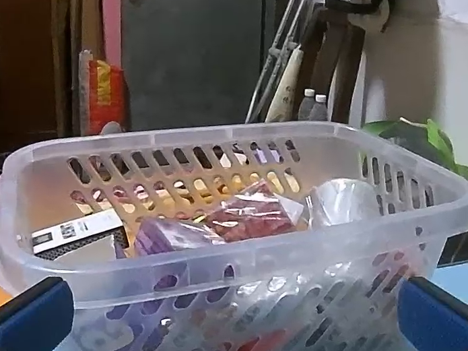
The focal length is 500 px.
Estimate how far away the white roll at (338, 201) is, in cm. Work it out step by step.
True size ≈ 4.5 cm
Edge pixels: (308, 207), (376, 195)
Size in pixels = √((376 - 308)² + (207 - 195)²) = 69 px
Distance = focal length · true size / size in pixels = 500 · 4.5 / 69 = 32.6 cm
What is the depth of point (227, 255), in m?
0.219
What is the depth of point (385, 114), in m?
1.465
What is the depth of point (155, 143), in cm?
38.1
